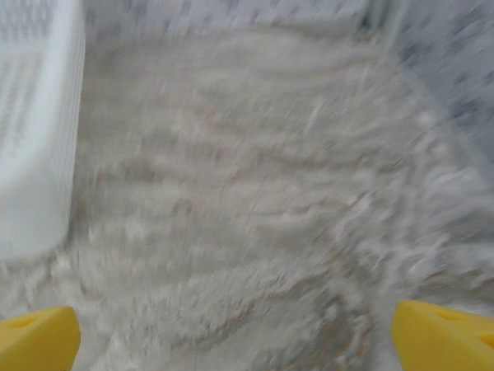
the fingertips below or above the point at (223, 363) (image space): above
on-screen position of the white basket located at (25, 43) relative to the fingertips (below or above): above
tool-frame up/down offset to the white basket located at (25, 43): up: 8 cm
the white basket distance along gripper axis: 32 cm
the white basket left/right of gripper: left
